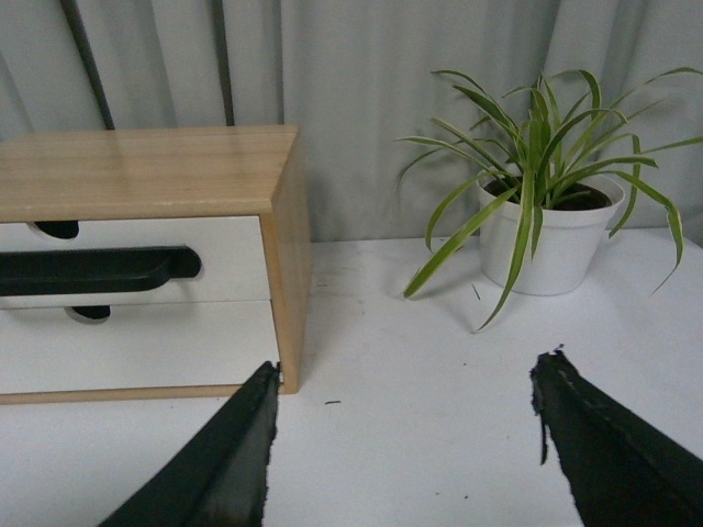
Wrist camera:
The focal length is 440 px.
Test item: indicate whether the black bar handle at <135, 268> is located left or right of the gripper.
left

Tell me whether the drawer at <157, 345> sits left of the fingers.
yep

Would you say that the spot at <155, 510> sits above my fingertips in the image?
nope

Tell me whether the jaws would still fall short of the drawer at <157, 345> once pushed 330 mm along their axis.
nope

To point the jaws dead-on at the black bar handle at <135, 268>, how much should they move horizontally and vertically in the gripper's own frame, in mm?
left 171 mm and down 94 mm

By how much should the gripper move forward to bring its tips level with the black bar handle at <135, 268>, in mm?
207 mm

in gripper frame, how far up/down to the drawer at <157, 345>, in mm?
down 187 mm

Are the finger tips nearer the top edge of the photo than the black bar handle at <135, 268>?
nope

